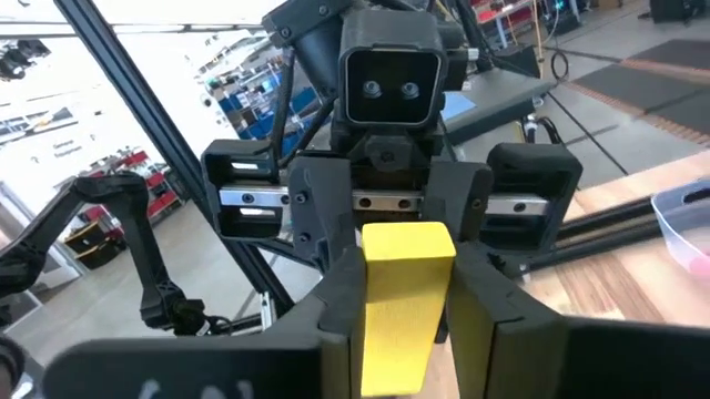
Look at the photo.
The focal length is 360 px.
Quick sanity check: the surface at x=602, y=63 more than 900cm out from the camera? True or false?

false

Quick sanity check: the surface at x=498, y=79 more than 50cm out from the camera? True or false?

true

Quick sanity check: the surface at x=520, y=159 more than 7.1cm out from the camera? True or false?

true

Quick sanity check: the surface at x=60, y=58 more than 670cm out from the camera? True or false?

false

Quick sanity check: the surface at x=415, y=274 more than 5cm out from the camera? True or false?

true

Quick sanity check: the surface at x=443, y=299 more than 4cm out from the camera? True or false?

true

